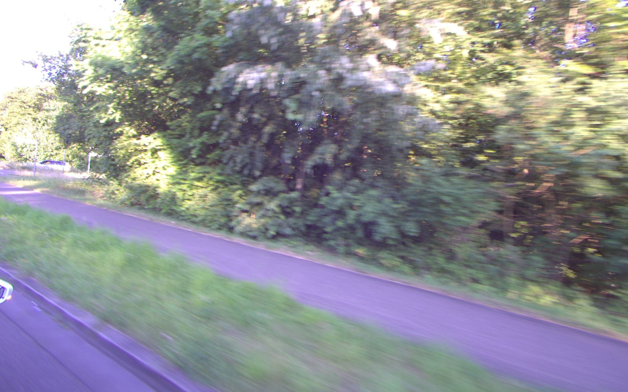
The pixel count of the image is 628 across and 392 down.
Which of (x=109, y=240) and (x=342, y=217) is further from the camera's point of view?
(x=342, y=217)

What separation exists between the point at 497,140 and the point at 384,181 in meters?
2.84

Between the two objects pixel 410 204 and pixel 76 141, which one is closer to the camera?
pixel 410 204

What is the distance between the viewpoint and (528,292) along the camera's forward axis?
6.02 metres

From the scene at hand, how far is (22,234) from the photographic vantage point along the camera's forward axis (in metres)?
5.45

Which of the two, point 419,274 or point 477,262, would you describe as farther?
point 419,274

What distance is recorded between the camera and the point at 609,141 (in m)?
5.36

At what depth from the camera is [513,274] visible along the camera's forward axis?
6264 mm

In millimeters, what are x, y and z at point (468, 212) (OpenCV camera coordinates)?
(2877, 143, 6069)

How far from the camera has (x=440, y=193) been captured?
250 inches

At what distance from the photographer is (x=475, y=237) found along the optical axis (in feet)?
20.7

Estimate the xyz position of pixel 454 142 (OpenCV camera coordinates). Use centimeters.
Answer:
(348, -149, 807)

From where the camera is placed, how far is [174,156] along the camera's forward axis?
1104 cm

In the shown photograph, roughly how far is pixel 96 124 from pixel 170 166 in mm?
5718

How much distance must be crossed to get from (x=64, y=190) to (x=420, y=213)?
58.2ft

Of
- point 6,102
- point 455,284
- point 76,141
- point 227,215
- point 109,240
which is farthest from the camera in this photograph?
point 6,102

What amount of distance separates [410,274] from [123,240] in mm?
5993

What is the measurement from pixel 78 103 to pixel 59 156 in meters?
47.9

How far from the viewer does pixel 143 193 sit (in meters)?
12.4

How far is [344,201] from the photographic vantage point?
7466 millimetres

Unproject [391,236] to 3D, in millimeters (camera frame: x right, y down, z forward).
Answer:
(1610, 640, 6853)

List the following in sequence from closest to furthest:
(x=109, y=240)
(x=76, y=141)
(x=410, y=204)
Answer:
(x=109, y=240) < (x=410, y=204) < (x=76, y=141)

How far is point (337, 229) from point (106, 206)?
8.85 metres
